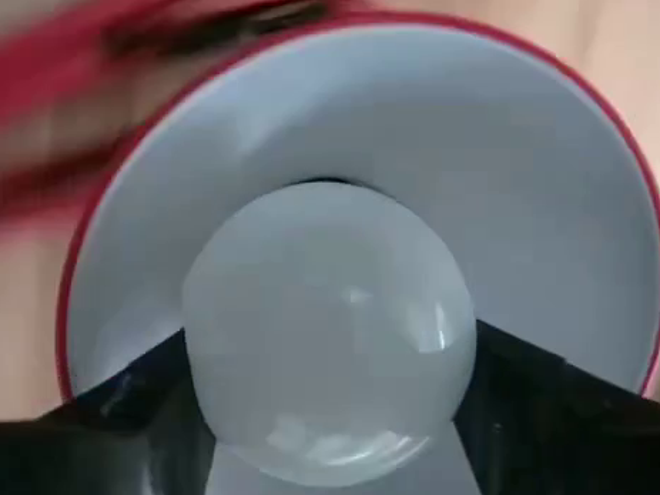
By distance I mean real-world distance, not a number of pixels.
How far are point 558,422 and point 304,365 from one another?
38mm

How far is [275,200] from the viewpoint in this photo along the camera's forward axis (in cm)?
8.2

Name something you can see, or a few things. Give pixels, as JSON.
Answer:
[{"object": "lamp shade", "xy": [539, 174]}]

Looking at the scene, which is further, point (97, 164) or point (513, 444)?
point (97, 164)

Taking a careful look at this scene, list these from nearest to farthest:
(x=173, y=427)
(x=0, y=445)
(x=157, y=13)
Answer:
1. (x=0, y=445)
2. (x=173, y=427)
3. (x=157, y=13)

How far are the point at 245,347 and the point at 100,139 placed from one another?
5.62 inches

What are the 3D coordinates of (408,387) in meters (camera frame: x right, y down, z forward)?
(0.013, 0.024, 0.080)

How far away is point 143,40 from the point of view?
17.8cm

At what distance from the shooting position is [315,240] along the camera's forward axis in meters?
0.079

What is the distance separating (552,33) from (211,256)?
24.2 centimetres

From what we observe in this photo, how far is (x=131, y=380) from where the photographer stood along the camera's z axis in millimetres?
67

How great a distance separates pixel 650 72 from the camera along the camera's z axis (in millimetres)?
276

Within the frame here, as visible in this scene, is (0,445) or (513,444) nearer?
(0,445)

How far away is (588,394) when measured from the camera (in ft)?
0.222

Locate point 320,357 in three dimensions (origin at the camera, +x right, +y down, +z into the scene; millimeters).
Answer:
(-2, 18, 78)

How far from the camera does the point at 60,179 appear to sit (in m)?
0.176

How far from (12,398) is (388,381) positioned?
0.612 ft

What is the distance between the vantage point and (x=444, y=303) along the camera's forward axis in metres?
0.082
